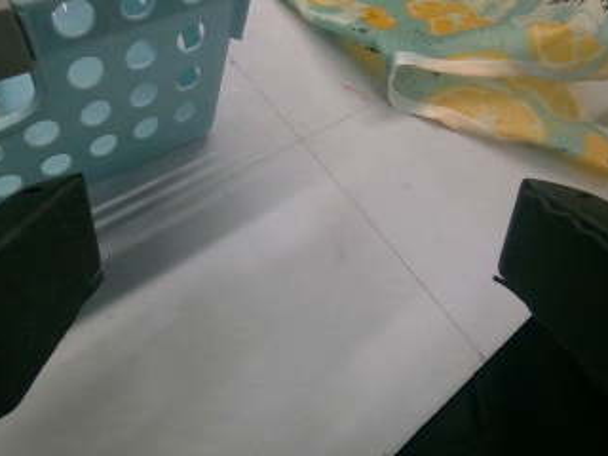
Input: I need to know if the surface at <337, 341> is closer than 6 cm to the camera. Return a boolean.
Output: False
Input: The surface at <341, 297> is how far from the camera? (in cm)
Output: About 14.7 cm
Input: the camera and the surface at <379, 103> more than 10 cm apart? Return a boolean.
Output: True
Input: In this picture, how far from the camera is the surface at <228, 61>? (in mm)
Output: About 184 mm
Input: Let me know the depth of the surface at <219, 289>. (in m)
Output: About 0.136 m
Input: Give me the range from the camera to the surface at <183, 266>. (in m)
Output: About 0.137 m
